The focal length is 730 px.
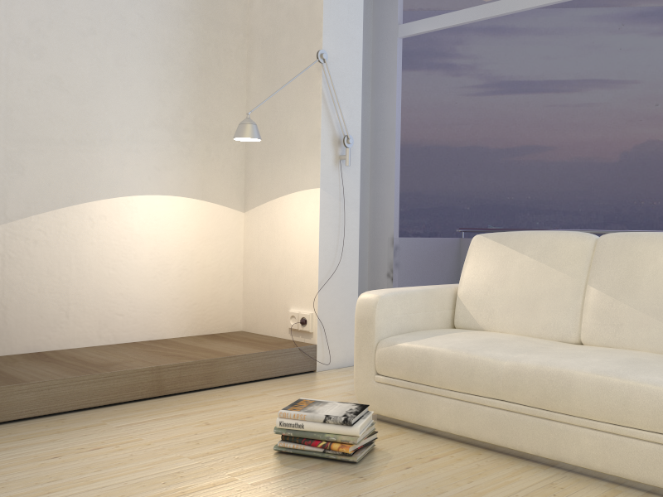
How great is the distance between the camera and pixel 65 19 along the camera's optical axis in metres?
3.90

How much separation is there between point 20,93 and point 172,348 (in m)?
1.59

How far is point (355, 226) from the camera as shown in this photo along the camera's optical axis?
4555 millimetres

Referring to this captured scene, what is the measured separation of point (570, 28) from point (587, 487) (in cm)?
911

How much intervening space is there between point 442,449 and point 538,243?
1115mm

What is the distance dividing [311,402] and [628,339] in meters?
1.31

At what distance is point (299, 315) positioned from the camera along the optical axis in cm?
442

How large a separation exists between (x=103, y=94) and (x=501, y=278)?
94.1 inches

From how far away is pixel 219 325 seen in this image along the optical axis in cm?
471

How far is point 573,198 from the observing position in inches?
411

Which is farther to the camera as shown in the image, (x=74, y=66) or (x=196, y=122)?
(x=196, y=122)

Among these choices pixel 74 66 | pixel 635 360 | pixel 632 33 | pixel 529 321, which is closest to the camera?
pixel 635 360

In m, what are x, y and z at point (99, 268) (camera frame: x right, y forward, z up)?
(-1.31, 4.10, -0.11)

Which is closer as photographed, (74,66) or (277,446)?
(277,446)

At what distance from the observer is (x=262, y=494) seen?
92.2 inches

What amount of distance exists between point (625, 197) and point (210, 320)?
7.59m

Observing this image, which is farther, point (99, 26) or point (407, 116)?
point (407, 116)

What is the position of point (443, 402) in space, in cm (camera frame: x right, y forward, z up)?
(45, 302, -63)

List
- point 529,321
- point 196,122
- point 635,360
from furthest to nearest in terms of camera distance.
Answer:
point 196,122, point 529,321, point 635,360

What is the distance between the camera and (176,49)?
4.41 meters

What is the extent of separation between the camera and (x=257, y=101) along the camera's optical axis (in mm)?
4729

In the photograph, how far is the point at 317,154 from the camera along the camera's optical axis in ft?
14.2

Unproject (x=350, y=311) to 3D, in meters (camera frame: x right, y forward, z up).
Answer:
(0.11, 4.54, -0.38)
